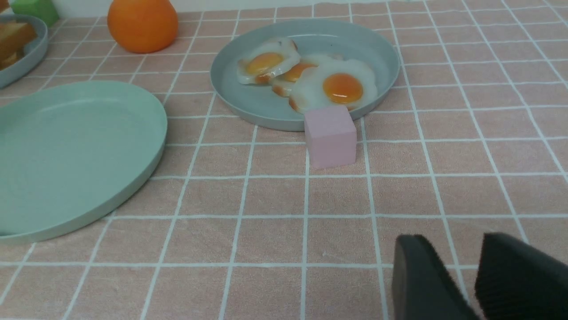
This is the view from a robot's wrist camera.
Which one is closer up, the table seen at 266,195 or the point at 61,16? the table seen at 266,195
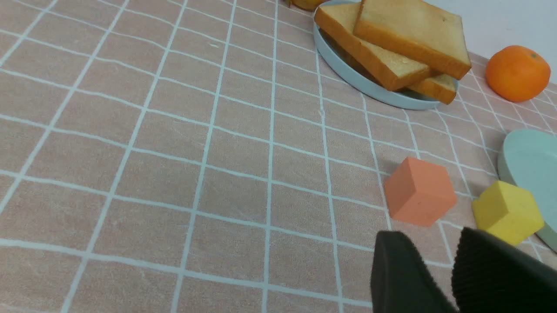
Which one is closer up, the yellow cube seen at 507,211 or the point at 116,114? the point at 116,114
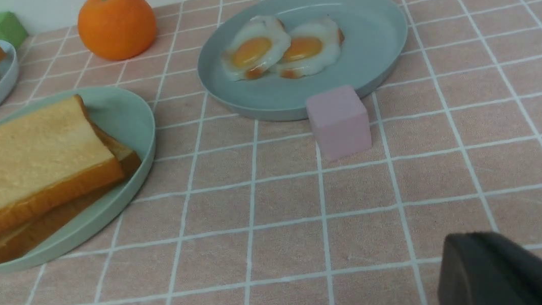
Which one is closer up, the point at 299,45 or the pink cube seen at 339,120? the pink cube seen at 339,120
